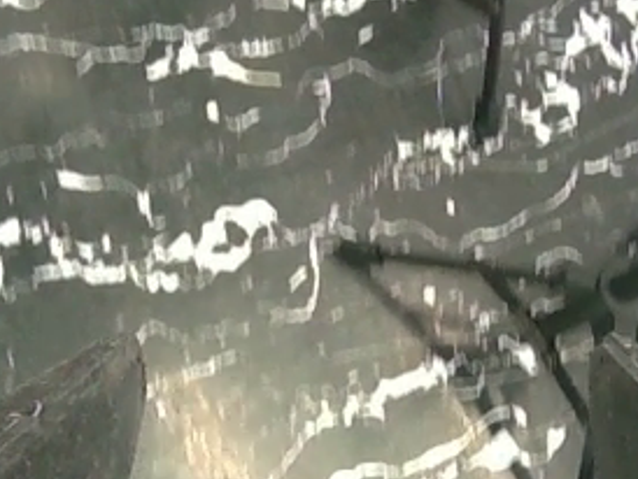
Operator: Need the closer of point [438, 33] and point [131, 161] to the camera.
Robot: Point [131, 161] is the nearer one.
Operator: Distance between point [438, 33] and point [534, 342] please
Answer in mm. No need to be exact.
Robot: 174 mm or so.
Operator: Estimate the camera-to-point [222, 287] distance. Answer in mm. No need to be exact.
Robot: Maybe 416 mm.
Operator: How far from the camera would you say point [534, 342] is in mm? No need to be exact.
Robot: Roughly 445 mm.
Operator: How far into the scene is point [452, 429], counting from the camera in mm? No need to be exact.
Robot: I'd estimate 420 mm.
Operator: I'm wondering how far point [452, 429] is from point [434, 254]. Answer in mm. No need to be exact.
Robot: Estimated: 85 mm.
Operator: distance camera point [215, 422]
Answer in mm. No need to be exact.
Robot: I'd say 396 mm.
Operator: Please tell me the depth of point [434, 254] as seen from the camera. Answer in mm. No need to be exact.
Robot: Around 447 mm.
